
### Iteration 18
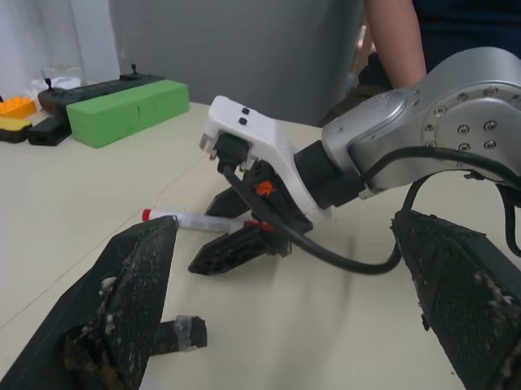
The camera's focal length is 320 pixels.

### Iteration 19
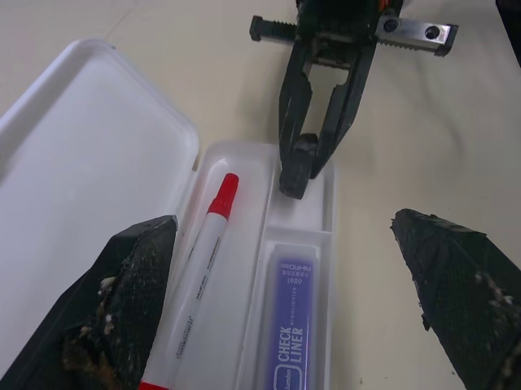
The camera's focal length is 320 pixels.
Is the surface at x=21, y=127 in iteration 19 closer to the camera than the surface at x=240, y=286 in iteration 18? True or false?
True.

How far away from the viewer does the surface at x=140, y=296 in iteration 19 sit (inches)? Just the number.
2.9

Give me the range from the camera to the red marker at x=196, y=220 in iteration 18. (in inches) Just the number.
11.3

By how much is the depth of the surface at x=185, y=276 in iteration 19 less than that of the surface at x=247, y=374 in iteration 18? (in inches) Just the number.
1.1

